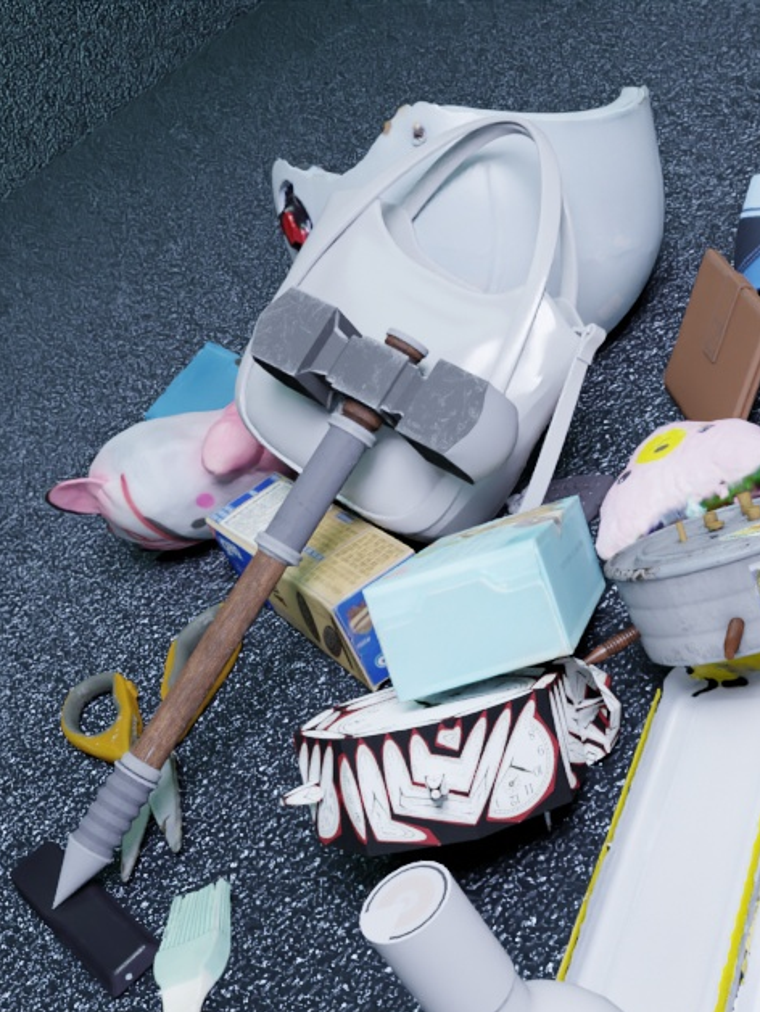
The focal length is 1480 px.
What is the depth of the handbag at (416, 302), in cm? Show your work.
Opposite edges: (521, 119), (300, 479)
True size across the line of sight: about 22.8 cm
Size in pixels = sqrt((521 - 300)^2 + (479 - 119)^2) = 422 px
Depth = focal length * true size / size in pixels = 1480 * 22.8 / 422 = 80.0 cm
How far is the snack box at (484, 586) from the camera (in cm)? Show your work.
Opposite edges: (375, 635), (600, 562)
True size across the line of sight: about 10.5 cm
Size in pixels = sqrt((600 - 375)^2 + (635 - 562)^2) = 237 px
Depth = focal length * true size / size in pixels = 1480 * 10.5 / 237 = 65.6 cm
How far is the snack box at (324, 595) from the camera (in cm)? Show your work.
Opposite edges: (209, 520), (387, 669)
True size across the line of sight: about 13.0 cm
Size in pixels = sqrt((387 - 209)^2 + (669 - 520)^2) = 232 px
Depth = focal length * true size / size in pixels = 1480 * 13.0 / 232 = 82.9 cm
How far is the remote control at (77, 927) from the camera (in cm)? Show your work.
Opposite edges: (26, 856), (141, 976)
True size across the line of sight: about 8.0 cm
Size in pixels = sqrt((141 - 26)^2 + (976 - 856)^2) = 166 px
Depth = focal length * true size / size in pixels = 1480 * 8.0 / 166 = 71.3 cm
